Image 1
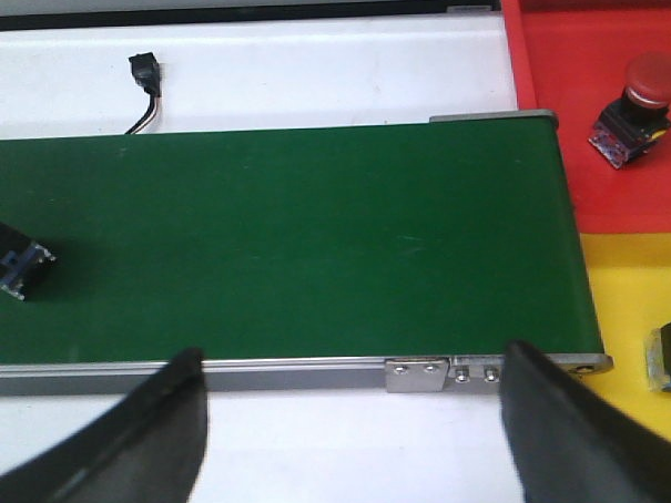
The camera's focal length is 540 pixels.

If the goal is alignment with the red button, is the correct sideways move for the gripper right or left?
right

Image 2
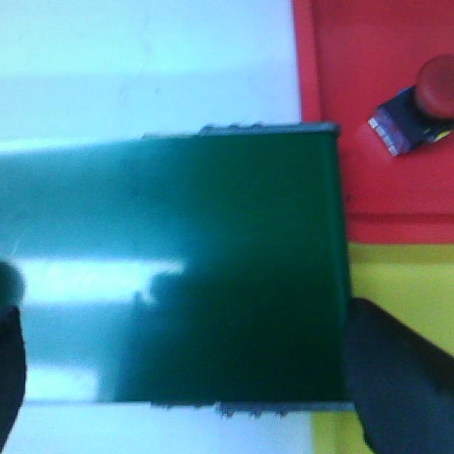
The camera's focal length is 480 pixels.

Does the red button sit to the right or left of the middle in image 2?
right

